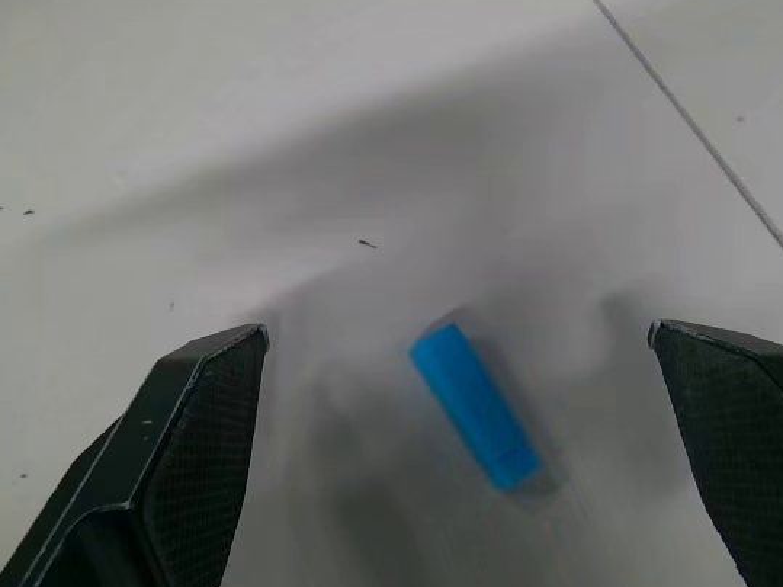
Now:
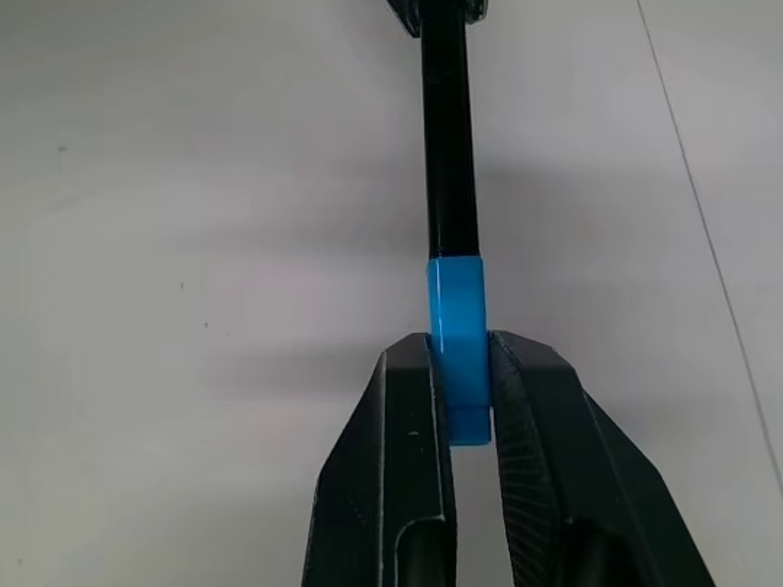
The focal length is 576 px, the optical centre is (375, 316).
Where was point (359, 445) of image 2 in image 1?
on the gripper
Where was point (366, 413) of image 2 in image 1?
on the gripper
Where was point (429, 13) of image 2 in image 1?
moved
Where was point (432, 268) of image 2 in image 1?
moved
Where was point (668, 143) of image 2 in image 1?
out of view
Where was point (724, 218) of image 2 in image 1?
out of view
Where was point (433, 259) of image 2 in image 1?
moved
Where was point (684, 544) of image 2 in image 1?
on the gripper
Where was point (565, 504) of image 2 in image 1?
on the gripper
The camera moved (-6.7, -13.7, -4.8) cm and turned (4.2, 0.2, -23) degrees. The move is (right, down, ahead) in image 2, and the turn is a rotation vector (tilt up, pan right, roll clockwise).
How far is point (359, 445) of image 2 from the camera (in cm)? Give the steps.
Match in image 1: it moves with the camera, so can't triangulate
Depth: about 6.8 cm
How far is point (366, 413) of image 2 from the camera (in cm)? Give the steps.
Match in image 1: it moves with the camera, so can't triangulate
Depth: about 7.3 cm
